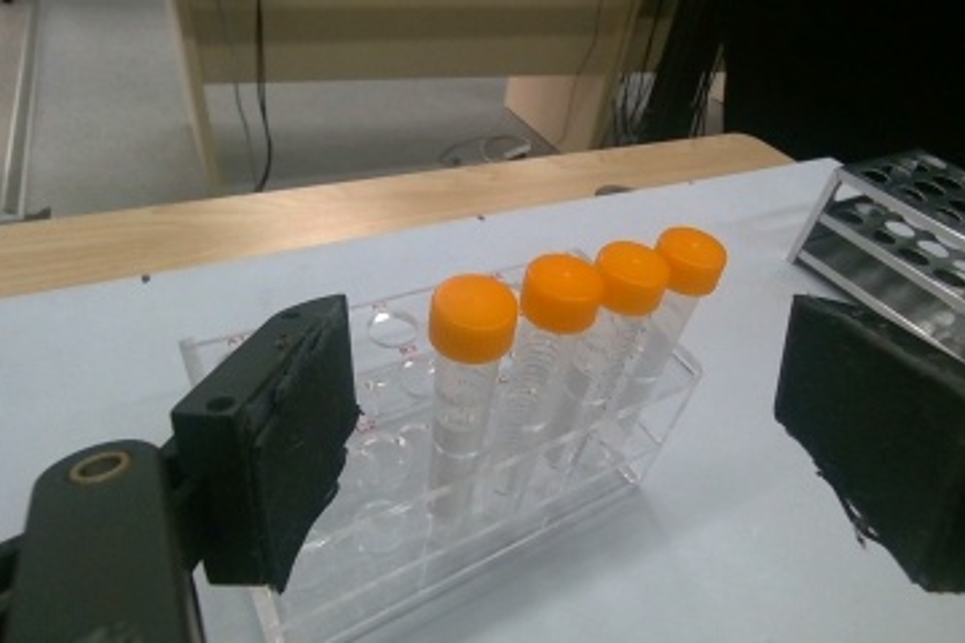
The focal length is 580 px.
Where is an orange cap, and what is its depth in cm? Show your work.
Pixel: (473, 317)
Opposite edges: (473, 274), (473, 363)
Apparent size = 363 - 274 = 89 px
True size ≈ 2.1 cm
Distance from the camera = focal length × true size / apparent size = 580 × 2.1 / 89 = 13.7 cm
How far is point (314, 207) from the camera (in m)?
0.411
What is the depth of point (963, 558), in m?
0.068
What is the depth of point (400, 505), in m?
0.154
